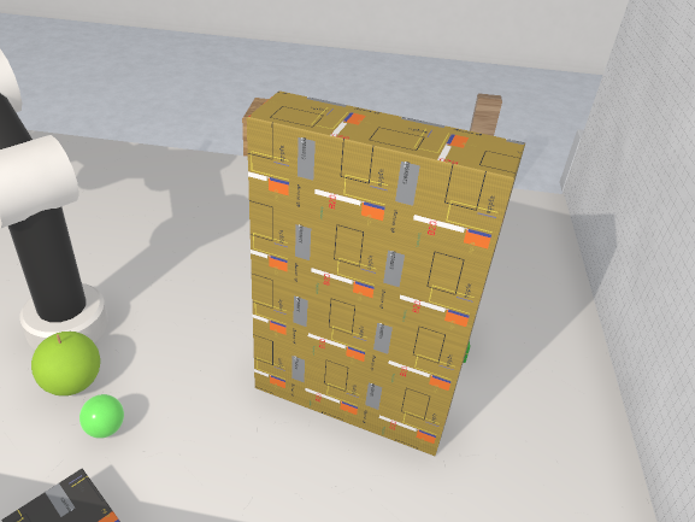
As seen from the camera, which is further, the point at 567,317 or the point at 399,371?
the point at 567,317

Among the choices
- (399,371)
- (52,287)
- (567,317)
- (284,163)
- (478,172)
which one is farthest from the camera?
(567,317)

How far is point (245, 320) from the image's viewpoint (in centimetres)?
69.6

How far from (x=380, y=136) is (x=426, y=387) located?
0.23 meters

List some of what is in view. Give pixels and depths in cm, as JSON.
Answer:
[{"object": "box", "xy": [370, 258], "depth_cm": 46.7}, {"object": "ball", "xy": [101, 416], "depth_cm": 53.7}]

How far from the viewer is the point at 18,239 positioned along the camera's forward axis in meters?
0.56

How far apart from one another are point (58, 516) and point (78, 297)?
23.3 centimetres

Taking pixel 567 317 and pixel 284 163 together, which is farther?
pixel 567 317

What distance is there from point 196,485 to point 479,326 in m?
0.36

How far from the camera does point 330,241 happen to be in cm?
47.1

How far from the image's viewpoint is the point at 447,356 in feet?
1.63

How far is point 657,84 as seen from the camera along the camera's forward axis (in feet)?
2.21

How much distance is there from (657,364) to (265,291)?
37.0 centimetres

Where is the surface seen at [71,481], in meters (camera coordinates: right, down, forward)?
(-0.231, 0.185, 0.494)

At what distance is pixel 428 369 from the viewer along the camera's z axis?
51.3 cm

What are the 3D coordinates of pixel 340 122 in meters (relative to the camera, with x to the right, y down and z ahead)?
(-0.005, -0.100, 0.434)

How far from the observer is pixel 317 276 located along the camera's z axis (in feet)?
1.63

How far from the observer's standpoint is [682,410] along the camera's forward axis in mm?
531
